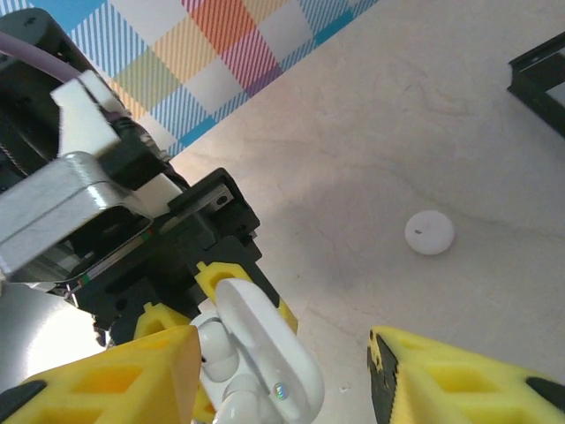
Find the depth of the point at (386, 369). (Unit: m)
0.077 m.
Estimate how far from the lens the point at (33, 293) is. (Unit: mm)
687 mm.
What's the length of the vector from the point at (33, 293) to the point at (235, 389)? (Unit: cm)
74.6 cm.
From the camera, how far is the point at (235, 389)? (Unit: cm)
12.1 cm.
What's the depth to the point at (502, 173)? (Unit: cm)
37.6 cm.
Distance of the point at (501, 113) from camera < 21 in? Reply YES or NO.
YES.
